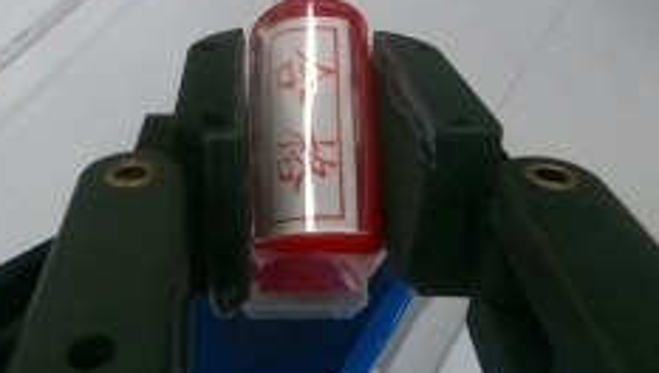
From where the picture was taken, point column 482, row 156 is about 8.5 cm away.
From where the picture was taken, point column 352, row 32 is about 10.9 cm away.
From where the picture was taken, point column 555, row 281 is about 6.6 cm away.
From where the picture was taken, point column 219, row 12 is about 28.0 cm away.
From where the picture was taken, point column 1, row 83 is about 25.2 cm away.
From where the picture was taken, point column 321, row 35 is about 10.6 cm away.
